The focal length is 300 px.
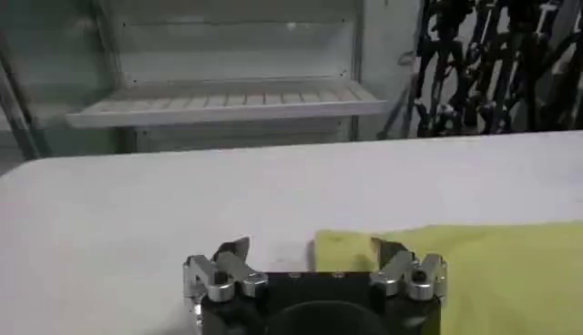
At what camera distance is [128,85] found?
1.12 m

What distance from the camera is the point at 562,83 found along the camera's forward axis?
1.12 metres

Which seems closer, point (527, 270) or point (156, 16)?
point (527, 270)

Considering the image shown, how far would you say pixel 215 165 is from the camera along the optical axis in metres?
0.39

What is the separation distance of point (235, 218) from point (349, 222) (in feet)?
0.35

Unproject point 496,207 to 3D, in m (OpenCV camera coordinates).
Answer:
(0.204, 0.036, 0.299)

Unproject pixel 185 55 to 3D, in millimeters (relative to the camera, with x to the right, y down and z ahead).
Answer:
(-395, -426, 1104)

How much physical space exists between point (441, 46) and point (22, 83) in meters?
1.16

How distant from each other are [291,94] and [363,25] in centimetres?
36.2

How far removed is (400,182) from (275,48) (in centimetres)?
93.3

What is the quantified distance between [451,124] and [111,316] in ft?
3.42

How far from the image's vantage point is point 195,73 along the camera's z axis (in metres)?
1.14

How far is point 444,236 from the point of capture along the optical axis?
0.26 meters

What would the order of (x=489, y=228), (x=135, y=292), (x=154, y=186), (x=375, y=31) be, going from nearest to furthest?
(x=135, y=292)
(x=489, y=228)
(x=154, y=186)
(x=375, y=31)

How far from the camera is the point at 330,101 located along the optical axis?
2.975 ft

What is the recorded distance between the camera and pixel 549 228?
0.870 feet

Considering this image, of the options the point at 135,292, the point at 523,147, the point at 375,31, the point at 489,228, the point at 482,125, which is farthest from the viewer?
the point at 482,125

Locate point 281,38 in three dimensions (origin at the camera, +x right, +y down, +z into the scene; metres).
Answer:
(-0.039, -0.493, 1.114)

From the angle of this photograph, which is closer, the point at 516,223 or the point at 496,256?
the point at 496,256

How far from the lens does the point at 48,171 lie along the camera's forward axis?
374 mm

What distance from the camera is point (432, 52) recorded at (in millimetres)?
1019

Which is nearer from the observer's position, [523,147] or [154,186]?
[154,186]

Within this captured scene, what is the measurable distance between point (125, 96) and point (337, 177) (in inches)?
36.04
